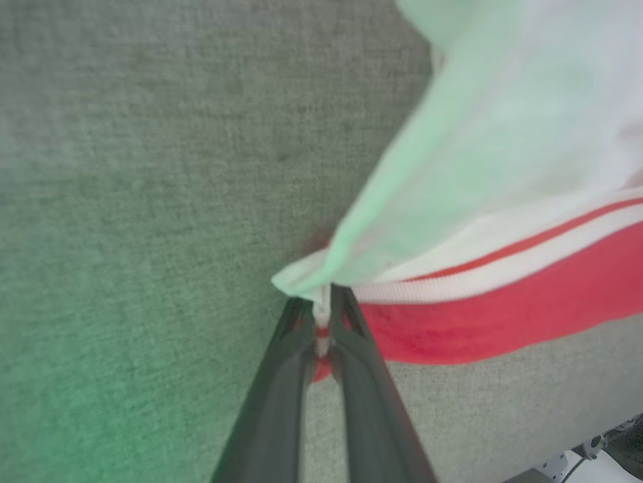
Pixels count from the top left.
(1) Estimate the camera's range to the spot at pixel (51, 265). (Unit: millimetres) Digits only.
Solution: 82
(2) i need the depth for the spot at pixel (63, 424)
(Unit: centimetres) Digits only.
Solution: 9.3
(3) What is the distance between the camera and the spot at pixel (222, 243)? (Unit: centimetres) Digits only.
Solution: 9.1
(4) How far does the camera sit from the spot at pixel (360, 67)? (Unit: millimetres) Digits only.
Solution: 90
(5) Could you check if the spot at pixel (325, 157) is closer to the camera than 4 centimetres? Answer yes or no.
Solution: No
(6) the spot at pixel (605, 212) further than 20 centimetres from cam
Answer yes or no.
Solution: No
